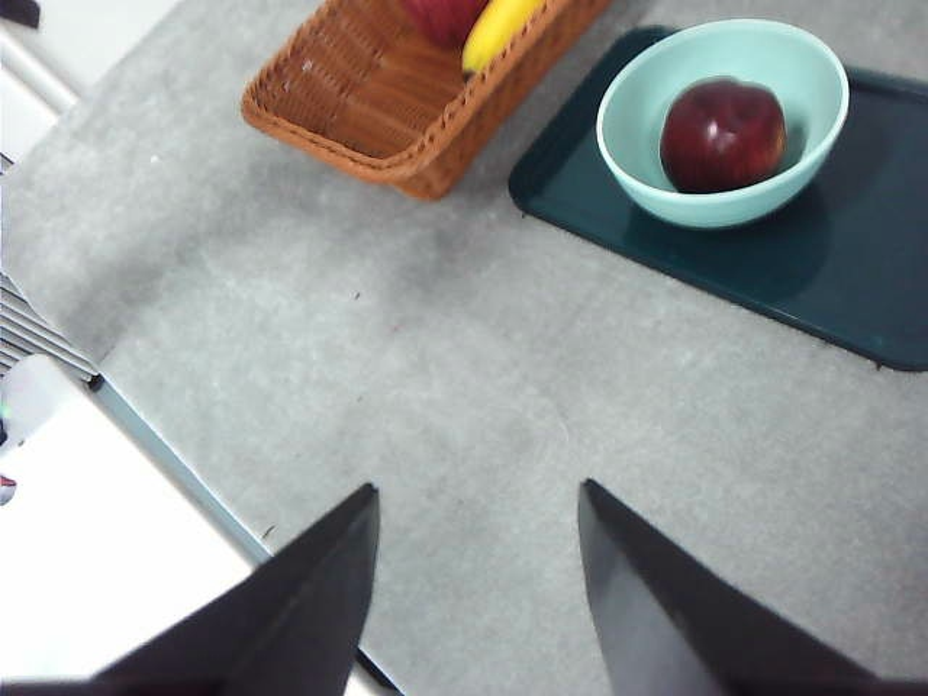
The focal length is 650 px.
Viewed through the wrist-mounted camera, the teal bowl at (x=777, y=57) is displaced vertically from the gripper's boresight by 3.5 inches up.
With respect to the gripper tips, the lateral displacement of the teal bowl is 6.2 inches to the right.
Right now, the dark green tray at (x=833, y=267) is 11.1 inches from the gripper tips.
